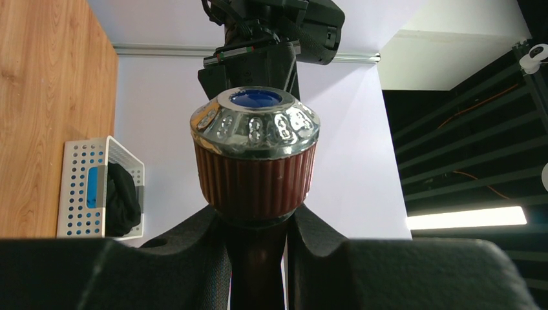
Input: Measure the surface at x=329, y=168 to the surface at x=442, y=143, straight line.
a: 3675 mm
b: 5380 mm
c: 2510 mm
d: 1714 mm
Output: d
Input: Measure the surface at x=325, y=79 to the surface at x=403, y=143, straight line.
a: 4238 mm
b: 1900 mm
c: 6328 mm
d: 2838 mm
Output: b
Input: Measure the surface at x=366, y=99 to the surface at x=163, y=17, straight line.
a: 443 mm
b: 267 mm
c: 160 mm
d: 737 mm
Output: d
